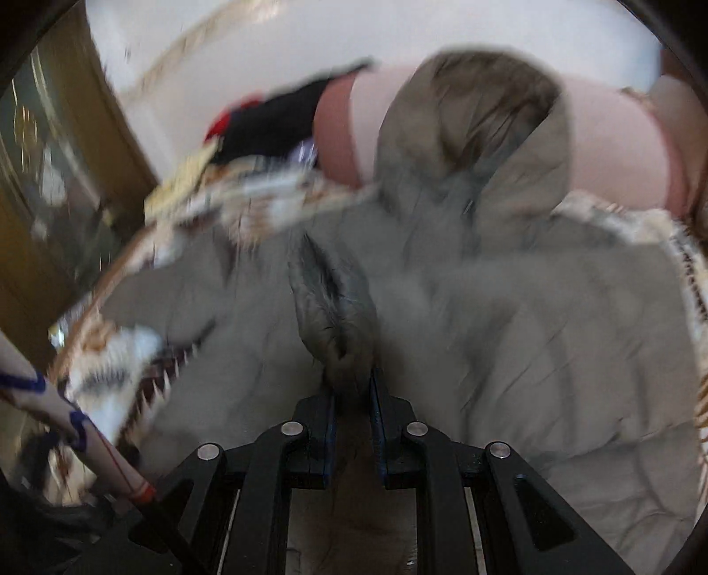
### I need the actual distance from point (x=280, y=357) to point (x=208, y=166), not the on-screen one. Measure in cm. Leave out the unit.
63.9

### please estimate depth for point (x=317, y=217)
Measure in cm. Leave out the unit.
33.0

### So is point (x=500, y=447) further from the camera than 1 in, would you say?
Yes.

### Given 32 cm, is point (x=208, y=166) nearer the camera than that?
No.

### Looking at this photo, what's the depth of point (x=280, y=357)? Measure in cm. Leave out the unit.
21.0

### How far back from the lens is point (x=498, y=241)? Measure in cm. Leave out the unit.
23.3

